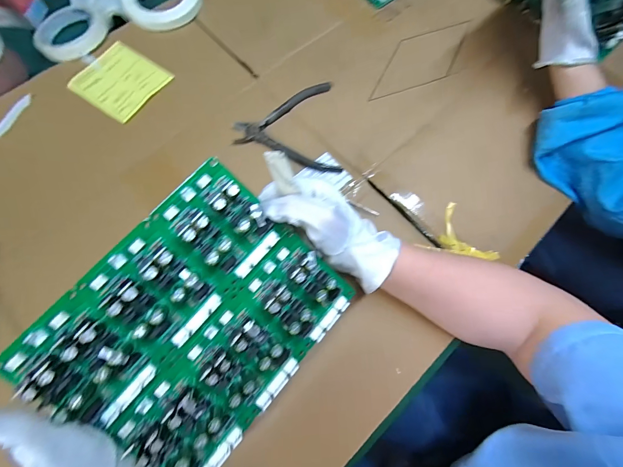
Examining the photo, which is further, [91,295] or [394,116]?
[394,116]

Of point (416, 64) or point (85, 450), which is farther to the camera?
point (416, 64)

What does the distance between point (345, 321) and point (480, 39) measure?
468 millimetres

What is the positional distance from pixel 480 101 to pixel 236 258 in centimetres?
40.1

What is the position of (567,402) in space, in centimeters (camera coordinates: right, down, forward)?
(19.5, 13.0, 22.6)

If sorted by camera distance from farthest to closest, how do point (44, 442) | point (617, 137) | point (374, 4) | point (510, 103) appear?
point (374, 4) > point (510, 103) > point (617, 137) > point (44, 442)

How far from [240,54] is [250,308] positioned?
1.219 ft

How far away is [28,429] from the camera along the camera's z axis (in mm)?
191

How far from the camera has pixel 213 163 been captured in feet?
0.810

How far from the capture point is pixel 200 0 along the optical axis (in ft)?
1.497

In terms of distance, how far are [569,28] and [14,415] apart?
59.9 cm

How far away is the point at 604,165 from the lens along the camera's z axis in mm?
343

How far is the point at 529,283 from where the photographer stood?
294 mm

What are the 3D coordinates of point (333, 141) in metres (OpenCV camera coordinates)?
(0.030, -0.124, 0.402)

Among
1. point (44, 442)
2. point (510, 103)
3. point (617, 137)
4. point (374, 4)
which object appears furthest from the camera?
point (374, 4)

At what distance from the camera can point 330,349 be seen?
0.329m

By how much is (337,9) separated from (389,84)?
14.7cm

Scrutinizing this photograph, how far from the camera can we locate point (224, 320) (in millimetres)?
250

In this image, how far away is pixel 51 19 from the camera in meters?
0.445

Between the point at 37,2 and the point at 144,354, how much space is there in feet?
1.844

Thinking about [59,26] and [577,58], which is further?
[59,26]

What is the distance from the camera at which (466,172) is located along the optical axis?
1.235ft

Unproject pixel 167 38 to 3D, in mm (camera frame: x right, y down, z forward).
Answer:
(-209, -284, 438)
